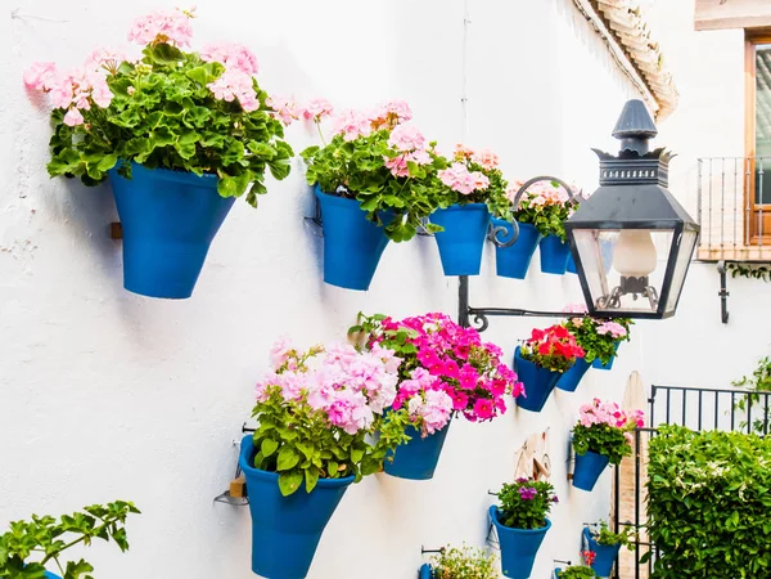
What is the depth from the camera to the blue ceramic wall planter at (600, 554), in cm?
619.9
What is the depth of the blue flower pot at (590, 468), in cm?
549.6
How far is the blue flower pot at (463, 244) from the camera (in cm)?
289.5
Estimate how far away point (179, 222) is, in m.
1.443
